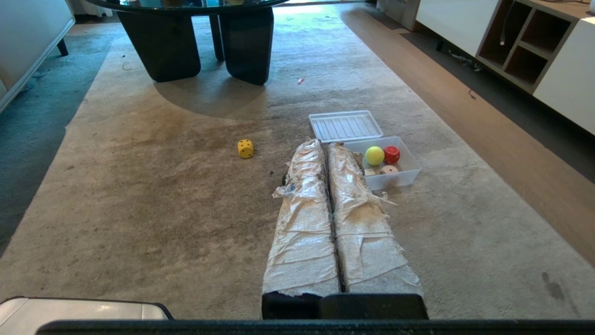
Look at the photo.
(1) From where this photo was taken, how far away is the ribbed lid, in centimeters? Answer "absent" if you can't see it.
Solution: 123 centimeters.
